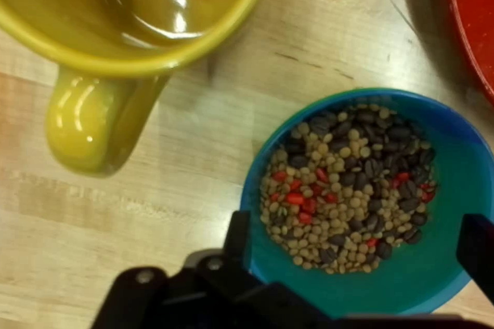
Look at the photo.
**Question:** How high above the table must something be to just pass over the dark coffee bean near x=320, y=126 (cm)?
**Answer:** 2.6 centimeters.

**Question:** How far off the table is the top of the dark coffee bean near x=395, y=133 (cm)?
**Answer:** 2.3 centimeters.

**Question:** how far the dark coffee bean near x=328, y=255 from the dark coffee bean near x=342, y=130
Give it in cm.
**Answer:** 7.4 centimeters.

